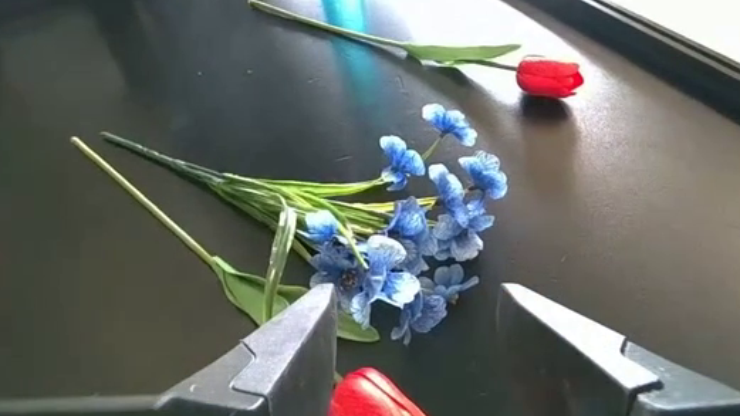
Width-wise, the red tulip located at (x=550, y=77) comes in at 0.025 m.
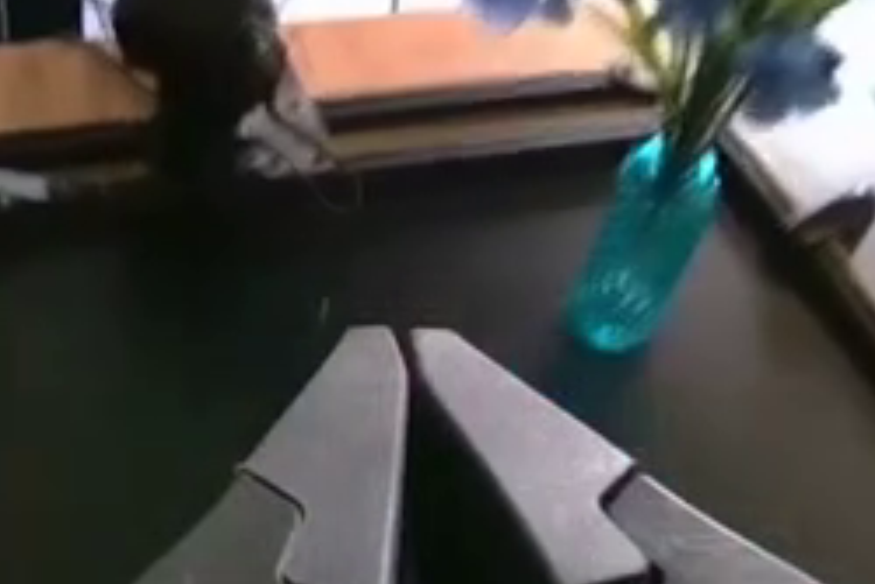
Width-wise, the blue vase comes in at 0.049 m.
